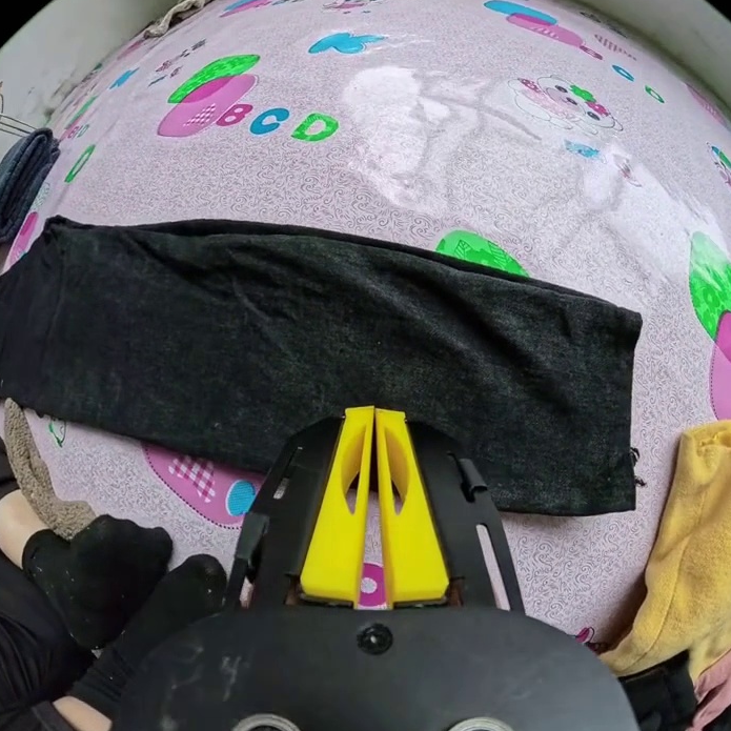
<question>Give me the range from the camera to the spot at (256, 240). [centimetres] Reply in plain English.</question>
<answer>It's about 22.0 centimetres away.</answer>
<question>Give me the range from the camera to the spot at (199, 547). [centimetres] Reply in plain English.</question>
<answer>It's about 20.7 centimetres away.</answer>
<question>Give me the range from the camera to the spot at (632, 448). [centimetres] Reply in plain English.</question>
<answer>It's about 16.9 centimetres away.</answer>
